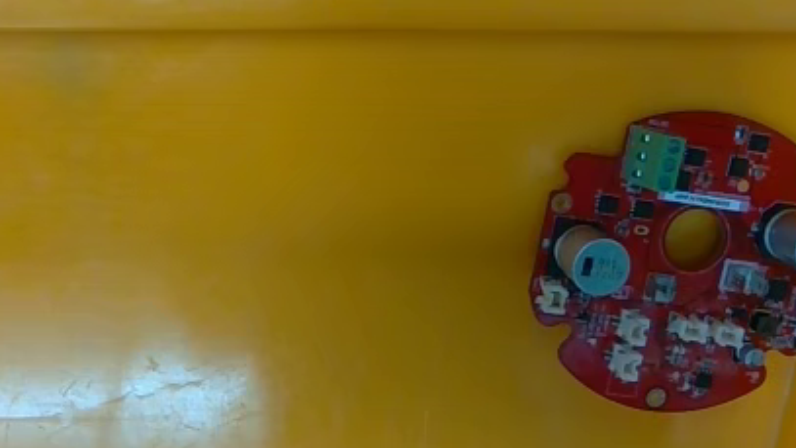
Facing the same way as the lens, would the yellow bin at 237,8 be off to your left or right?
left
Should the operator aim the camera further left or right to frame the red circuit board at 663,337 in the middle?
right
